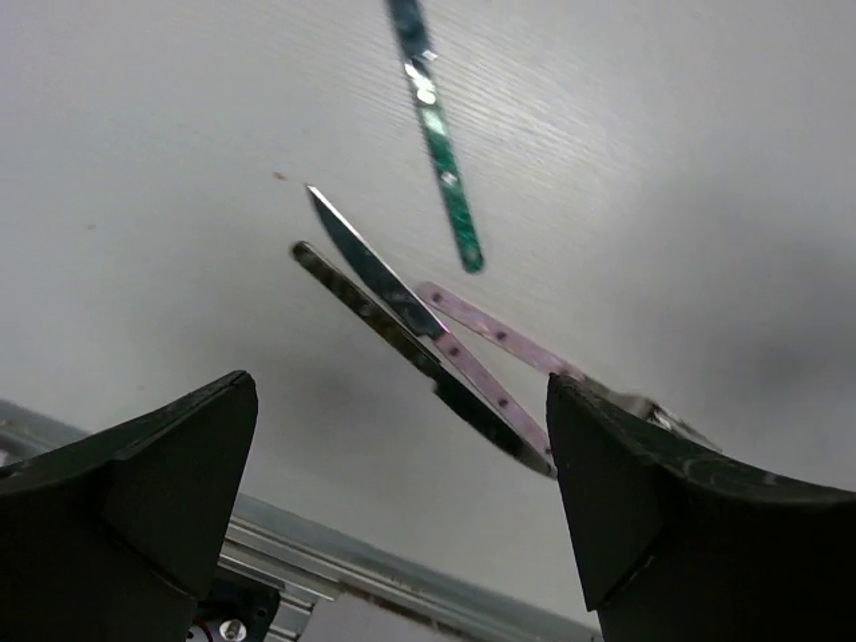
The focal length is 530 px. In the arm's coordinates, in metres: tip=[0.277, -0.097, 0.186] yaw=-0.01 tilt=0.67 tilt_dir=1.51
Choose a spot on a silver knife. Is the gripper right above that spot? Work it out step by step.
Silver knife: pixel (375, 274)
Spot straight below the gripper: (399, 292)
Error right in the image: about -0.015 m
Error up in the image: about 0.011 m
Image right, in the arm's axes = (cos(yaw), sin(yaw)) = (cos(-0.01), sin(-0.01)) = (1.000, -0.010)
Image up, in the arm's axes = (-sin(yaw), cos(yaw)) = (0.010, 1.000)
Move = error right * image right + error up * image up = -0.015 * (1.000, -0.010) + 0.011 * (0.010, 1.000) = (-0.015, 0.011) m
Target = tip + move = (0.277, -0.097) + (-0.015, 0.011) = (0.262, -0.086) m
Distance to move = sqrt((-0.015)^2 + 0.011^2) = 0.019 m
Lined up (within 0.02 m)? 0.019 < 0.02, so yes
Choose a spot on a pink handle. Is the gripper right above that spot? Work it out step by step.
Pink handle: pixel (498, 337)
Spot straight below the gripper: (399, 292)
Error right in the image: about 0.061 m
Error up in the image: about -0.028 m
Image right, in the arm's axes = (cos(yaw), sin(yaw)) = (cos(-0.01), sin(-0.01)) = (1.000, -0.010)
Image up, in the arm's axes = (-sin(yaw), cos(yaw)) = (0.010, 1.000)
Move = error right * image right + error up * image up = 0.061 * (1.000, -0.010) + (-0.028) * (0.010, 1.000) = (0.061, -0.029) m
Target = tip + move = (0.277, -0.097) + (0.061, -0.029) = (0.338, -0.126) m
Distance to move = sqrt(0.061^2 + (-0.029)^2) = 0.068 m
Lined up (within 0.02 m)? 0.068 >= 0.02, so no
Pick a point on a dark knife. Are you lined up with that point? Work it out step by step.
Dark knife: pixel (401, 351)
Spot straight below the gripper: (399, 292)
Error right in the image: about 0.001 m
Error up in the image: about -0.036 m
Image right, in the arm's axes = (cos(yaw), sin(yaw)) = (cos(-0.01), sin(-0.01)) = (1.000, -0.010)
Image up, in the arm's axes = (-sin(yaw), cos(yaw)) = (0.010, 1.000)
Move = error right * image right + error up * image up = 0.001 * (1.000, -0.010) + (-0.036) * (0.010, 1.000) = (0.001, -0.036) m
Target = tip + move = (0.277, -0.097) + (0.001, -0.036) = (0.278, -0.133) m
Distance to move = sqrt(0.001^2 + (-0.036)^2) = 0.036 m
Lined up (within 0.02 m)? 0.036 >= 0.02, so no
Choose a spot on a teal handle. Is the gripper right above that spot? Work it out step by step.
Teal handle: pixel (439, 147)
Spot straight below the gripper: (399, 292)
Error right in the image: about 0.023 m
Error up in the image: about 0.085 m
Image right, in the arm's axes = (cos(yaw), sin(yaw)) = (cos(-0.01), sin(-0.01)) = (1.000, -0.010)
Image up, in the arm's axes = (-sin(yaw), cos(yaw)) = (0.010, 1.000)
Move = error right * image right + error up * image up = 0.023 * (1.000, -0.010) + 0.085 * (0.010, 1.000) = (0.024, 0.085) m
Target = tip + move = (0.277, -0.097) + (0.024, 0.085) = (0.301, -0.012) m
Distance to move = sqrt(0.024^2 + 0.085^2) = 0.088 m
Lined up (within 0.02 m)? 0.088 >= 0.02, so no
